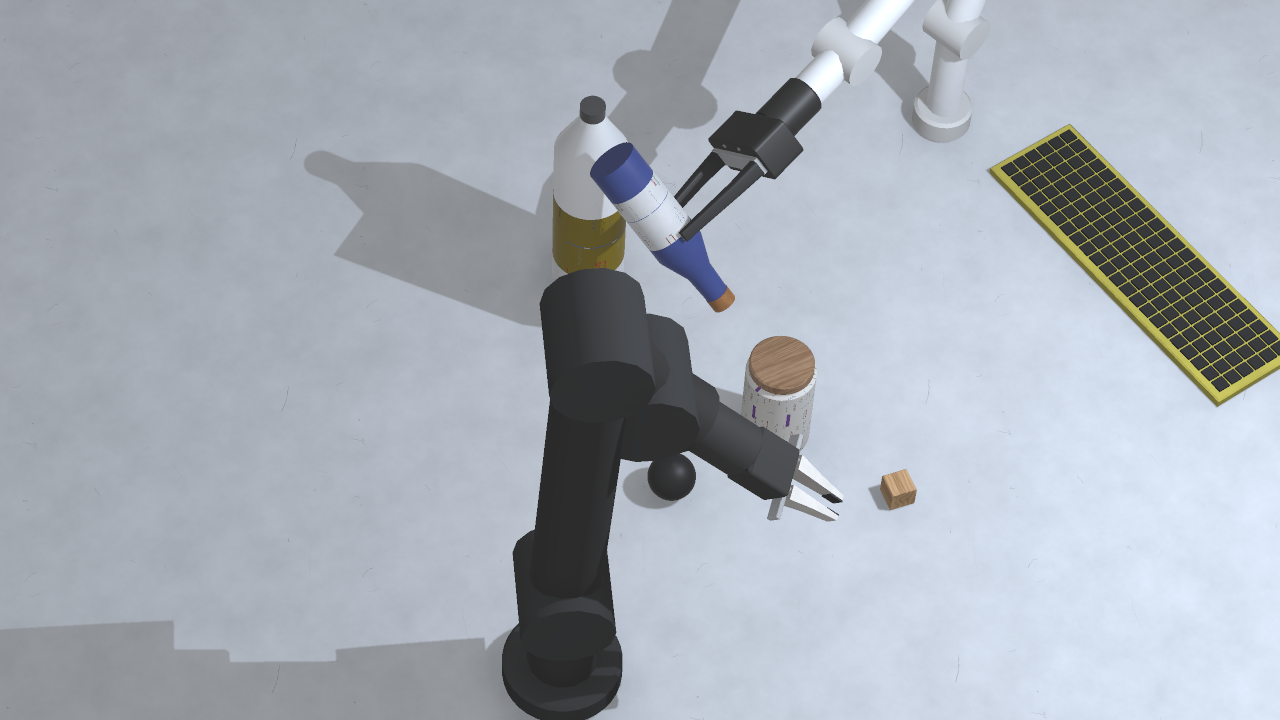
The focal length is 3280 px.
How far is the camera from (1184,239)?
4052 mm

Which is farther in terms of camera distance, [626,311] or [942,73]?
[942,73]

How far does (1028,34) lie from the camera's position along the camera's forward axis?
13.980 feet

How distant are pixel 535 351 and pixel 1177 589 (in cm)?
81.1

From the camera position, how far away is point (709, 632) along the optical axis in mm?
3715

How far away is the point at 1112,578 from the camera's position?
3775 millimetres

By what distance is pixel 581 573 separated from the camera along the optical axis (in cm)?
343.9

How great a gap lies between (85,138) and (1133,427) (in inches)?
53.07

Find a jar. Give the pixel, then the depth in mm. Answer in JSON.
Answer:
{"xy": [780, 387], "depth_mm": 3739}

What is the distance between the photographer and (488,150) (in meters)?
4.118

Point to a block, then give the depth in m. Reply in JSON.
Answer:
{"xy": [898, 489], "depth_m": 3.801}

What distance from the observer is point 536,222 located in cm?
405.4

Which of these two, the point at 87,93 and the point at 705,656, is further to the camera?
the point at 87,93

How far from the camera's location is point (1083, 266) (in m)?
4.031

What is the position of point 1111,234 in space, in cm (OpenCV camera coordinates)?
(58.3, -15.5, 404.9)

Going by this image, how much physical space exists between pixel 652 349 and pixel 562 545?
0.928ft

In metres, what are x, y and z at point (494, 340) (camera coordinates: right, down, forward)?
(-0.175, -0.023, 3.946)

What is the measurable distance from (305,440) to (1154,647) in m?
1.013
